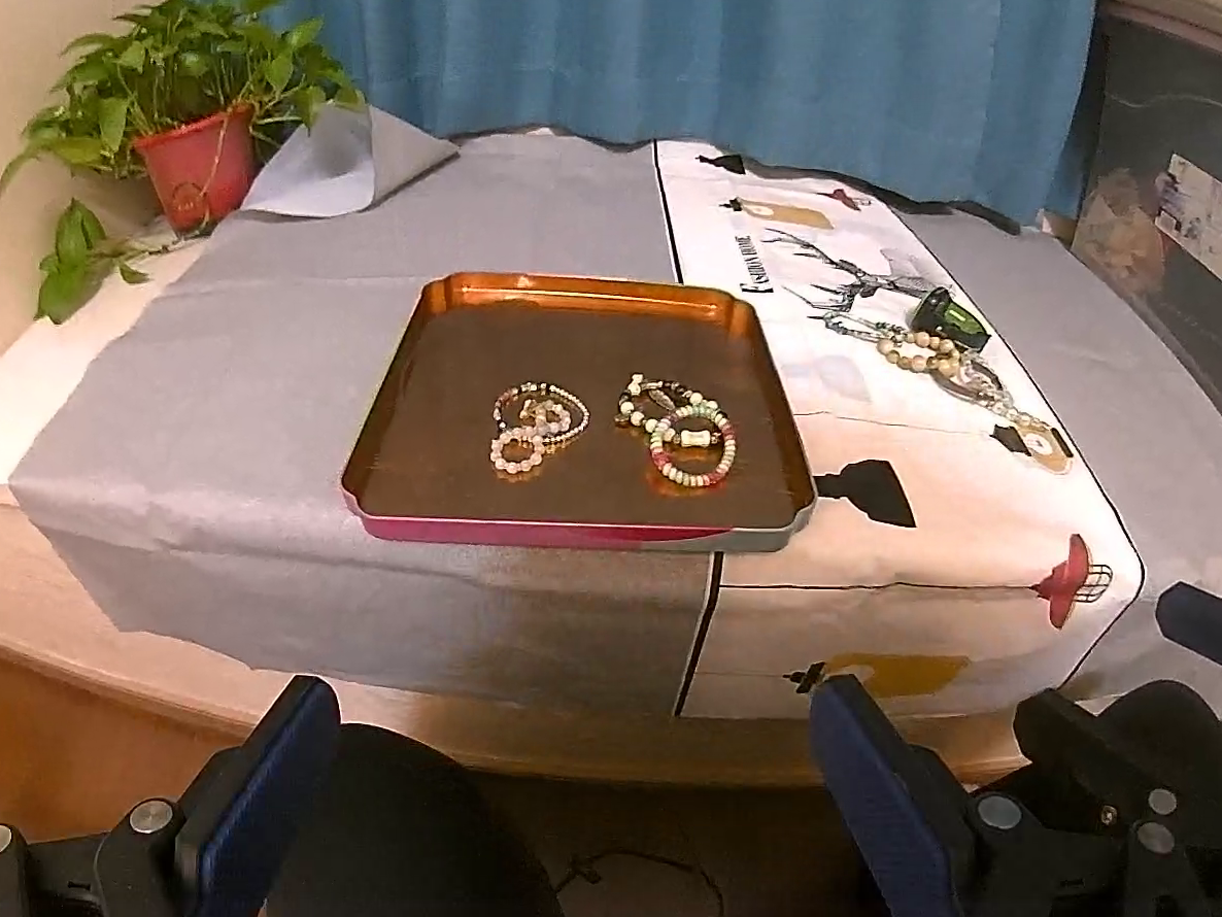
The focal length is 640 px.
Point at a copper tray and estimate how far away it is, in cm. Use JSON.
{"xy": [420, 476], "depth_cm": 34.8}
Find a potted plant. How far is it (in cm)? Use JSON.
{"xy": [192, 95], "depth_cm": 50.4}
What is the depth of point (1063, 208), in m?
0.70
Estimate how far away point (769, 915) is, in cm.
61.2
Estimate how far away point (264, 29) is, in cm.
47.9
